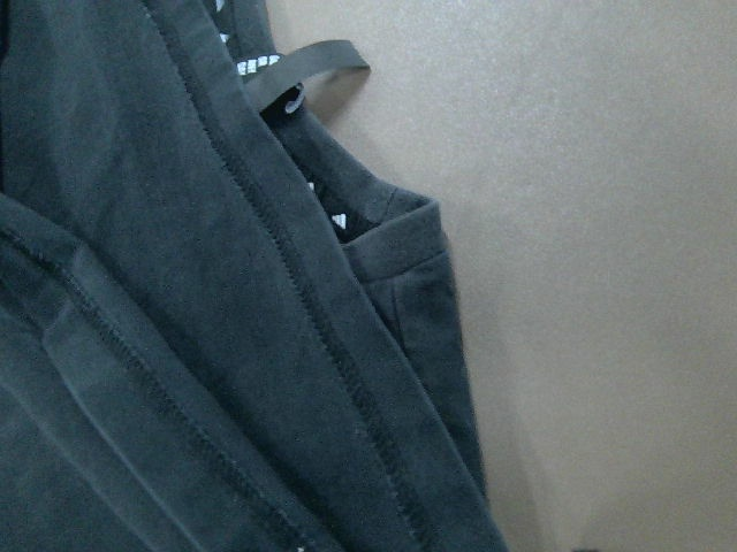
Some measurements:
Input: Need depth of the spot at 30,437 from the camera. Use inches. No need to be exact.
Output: Roughly 7 inches.
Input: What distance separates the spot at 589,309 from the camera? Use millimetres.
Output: Approximately 154 millimetres.
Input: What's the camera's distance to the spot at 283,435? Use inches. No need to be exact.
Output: Somewhere near 6 inches.
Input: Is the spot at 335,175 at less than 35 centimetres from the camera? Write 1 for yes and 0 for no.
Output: 1
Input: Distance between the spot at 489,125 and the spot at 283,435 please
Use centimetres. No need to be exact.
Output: 12 centimetres or so.
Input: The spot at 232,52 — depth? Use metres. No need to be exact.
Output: I'd estimate 0.20 metres.
